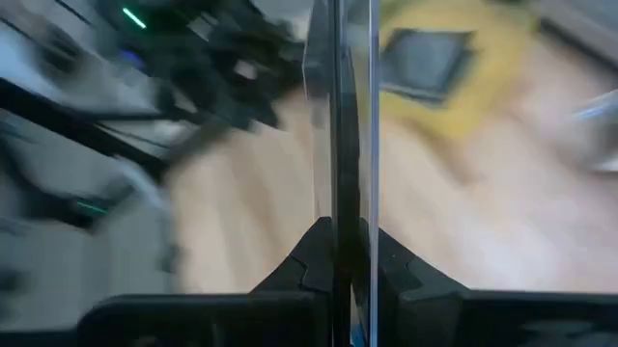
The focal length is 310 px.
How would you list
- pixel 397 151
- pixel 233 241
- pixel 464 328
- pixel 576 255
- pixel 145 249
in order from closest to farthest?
pixel 464 328 → pixel 576 255 → pixel 397 151 → pixel 233 241 → pixel 145 249

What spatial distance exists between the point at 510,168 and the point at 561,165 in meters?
0.05

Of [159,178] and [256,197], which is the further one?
[159,178]

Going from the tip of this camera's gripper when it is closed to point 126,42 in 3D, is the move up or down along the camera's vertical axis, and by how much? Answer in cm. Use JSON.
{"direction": "up", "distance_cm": 16.5}

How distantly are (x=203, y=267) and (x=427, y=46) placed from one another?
0.56m

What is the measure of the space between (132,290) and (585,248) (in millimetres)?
752

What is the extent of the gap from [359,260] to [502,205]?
389 mm

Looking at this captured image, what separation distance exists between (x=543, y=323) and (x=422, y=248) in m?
0.41

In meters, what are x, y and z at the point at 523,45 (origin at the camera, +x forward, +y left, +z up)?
(0.464, -0.318, 0.196)

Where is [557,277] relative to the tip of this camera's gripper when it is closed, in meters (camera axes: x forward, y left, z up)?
(0.233, -0.260, -0.092)

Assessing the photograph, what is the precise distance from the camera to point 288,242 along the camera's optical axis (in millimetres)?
521

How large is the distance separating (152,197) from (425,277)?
704 mm

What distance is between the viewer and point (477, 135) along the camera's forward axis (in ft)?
1.46

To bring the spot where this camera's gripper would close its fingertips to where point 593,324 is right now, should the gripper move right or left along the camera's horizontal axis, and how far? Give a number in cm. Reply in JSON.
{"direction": "right", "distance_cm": 2.2}

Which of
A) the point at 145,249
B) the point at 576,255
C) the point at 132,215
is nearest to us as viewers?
the point at 576,255

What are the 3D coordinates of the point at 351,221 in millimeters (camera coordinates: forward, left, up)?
(82, -11, -11)

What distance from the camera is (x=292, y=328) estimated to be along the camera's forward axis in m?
0.04

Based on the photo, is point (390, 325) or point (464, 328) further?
point (390, 325)

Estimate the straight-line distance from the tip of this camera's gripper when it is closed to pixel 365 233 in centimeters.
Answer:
2.8

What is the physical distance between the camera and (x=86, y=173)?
25.76 inches

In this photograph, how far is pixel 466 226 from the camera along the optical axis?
1.325 feet

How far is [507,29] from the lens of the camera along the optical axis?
48.7 centimetres

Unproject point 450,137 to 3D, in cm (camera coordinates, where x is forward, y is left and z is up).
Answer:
(46.2, -20.6, 5.8)

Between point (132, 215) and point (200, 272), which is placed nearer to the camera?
point (200, 272)

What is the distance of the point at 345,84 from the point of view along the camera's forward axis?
77 mm

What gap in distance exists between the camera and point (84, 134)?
576 millimetres

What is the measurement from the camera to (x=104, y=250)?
2.455 ft
